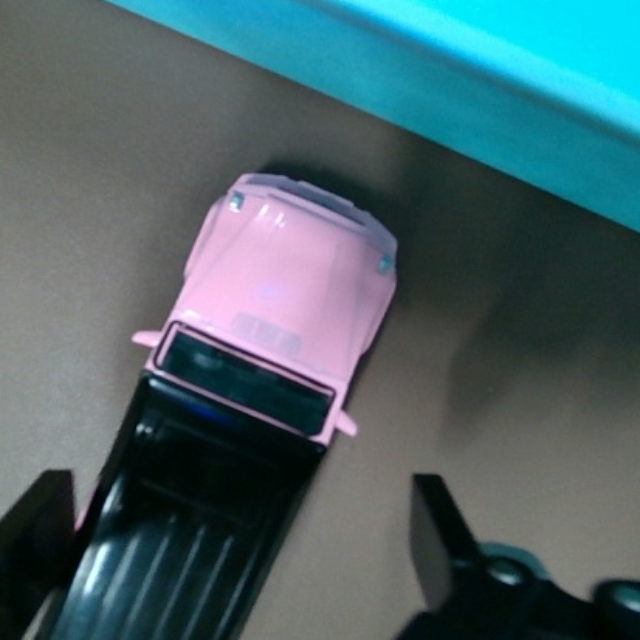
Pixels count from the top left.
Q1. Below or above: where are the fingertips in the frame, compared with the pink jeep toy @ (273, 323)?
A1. Below

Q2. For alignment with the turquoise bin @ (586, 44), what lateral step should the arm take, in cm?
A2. Right 9.5 cm

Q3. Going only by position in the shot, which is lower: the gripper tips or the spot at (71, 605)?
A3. The spot at (71, 605)

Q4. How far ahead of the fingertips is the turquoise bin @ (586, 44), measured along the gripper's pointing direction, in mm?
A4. Around 17 mm

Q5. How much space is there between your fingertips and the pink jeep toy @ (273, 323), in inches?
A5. Around 2.1 in

